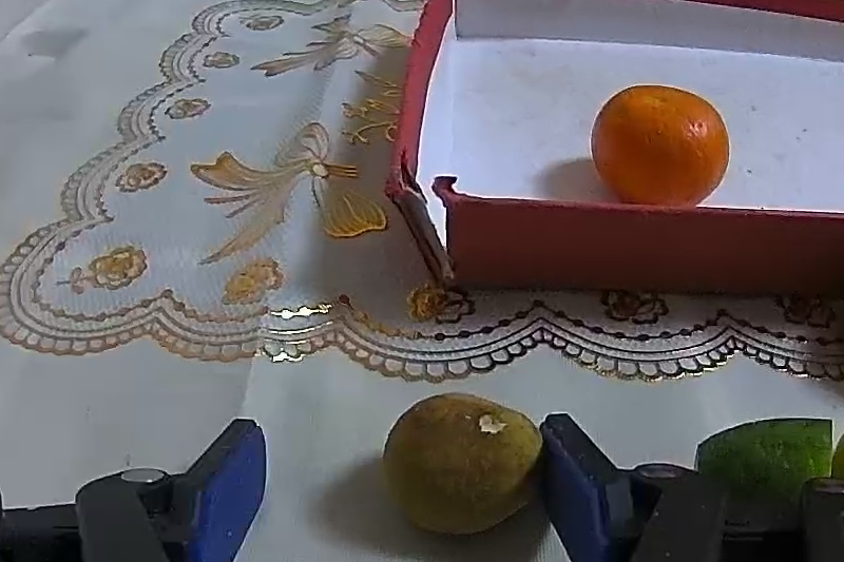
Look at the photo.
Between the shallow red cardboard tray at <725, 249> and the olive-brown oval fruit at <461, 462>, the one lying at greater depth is the shallow red cardboard tray.
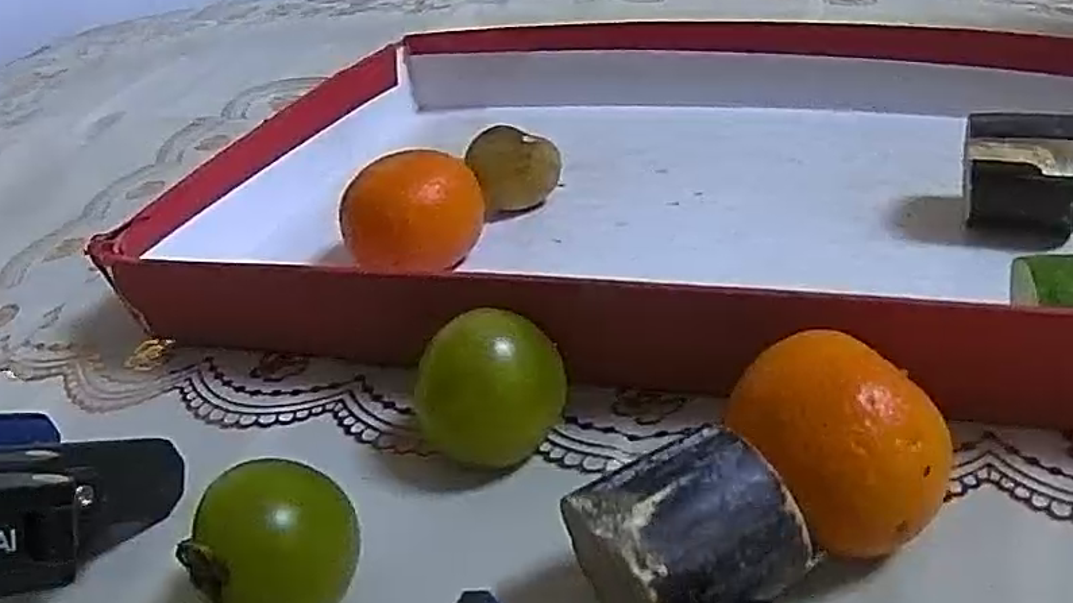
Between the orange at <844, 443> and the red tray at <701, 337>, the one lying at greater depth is the red tray.
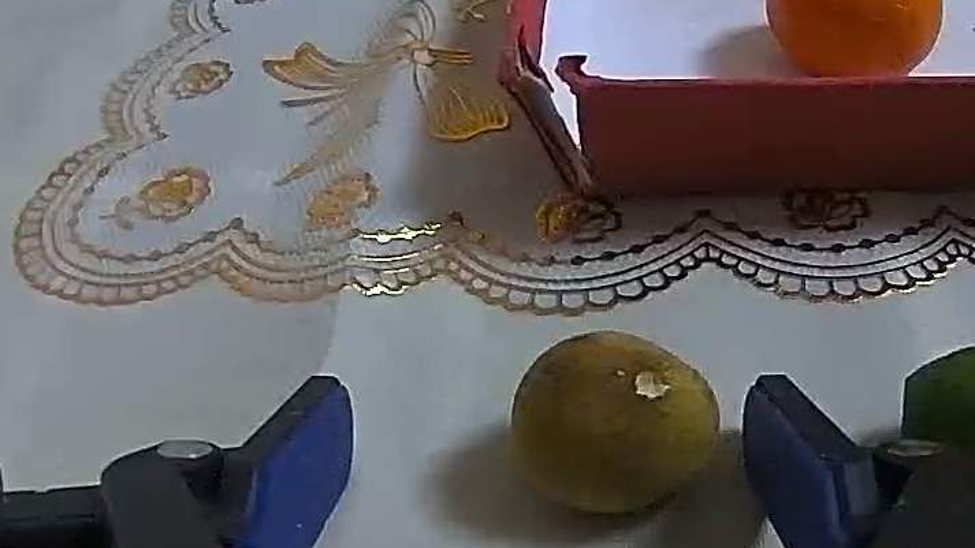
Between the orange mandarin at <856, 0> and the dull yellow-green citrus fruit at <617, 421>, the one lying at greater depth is the orange mandarin.
